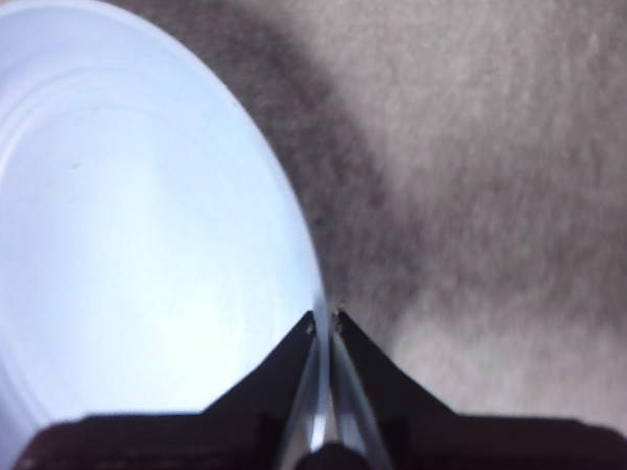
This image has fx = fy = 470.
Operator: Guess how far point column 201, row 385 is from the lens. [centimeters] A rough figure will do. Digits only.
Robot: 17
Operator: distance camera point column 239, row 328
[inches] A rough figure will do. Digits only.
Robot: 6
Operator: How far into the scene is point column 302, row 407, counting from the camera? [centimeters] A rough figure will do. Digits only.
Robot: 9
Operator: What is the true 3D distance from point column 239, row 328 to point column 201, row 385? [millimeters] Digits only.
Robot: 27
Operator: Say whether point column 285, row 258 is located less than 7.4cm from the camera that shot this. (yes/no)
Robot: No.
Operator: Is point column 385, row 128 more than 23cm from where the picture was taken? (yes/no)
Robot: No.
